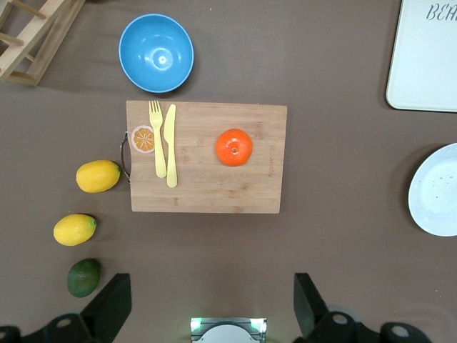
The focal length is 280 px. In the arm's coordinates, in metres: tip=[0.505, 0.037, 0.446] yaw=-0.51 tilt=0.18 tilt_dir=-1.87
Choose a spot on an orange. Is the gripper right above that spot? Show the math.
Orange: at (235, 148)
Spot straight below the gripper: (217, 153)
Gap right in the picture ≈ 0.035 m
Gap up in the picture ≈ 0.011 m
Picture right, in the arm's axes = (cos(yaw), sin(yaw)) = (cos(-0.51), sin(-0.51)) = (0.873, -0.488)
Picture up, in the arm's axes = (-sin(yaw), cos(yaw)) = (0.488, 0.873)
Move = gap right × picture right + gap up × picture up = 0.035 × (0.873, -0.488) + 0.011 × (0.488, 0.873) = (0.036, -0.007) m
New position = tip + move = (0.505, 0.037) + (0.036, -0.007) = (0.541, 0.030) m
Length of the move = √(0.036² + (-0.007)²) = 0.037 m
Lined up (within 0.02 m)? 0.037 ≥ 0.02, so no
